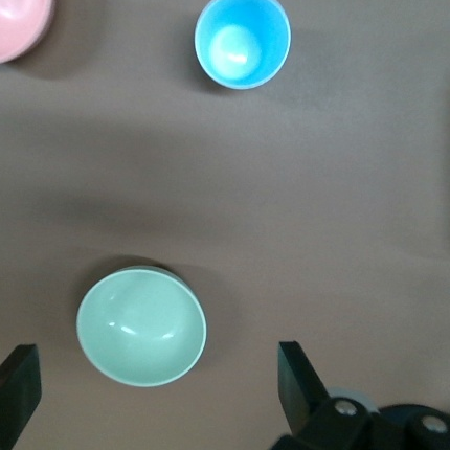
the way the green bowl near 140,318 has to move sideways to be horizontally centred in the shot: right.
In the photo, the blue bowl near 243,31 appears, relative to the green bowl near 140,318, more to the right.
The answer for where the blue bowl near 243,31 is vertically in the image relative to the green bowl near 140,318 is up.
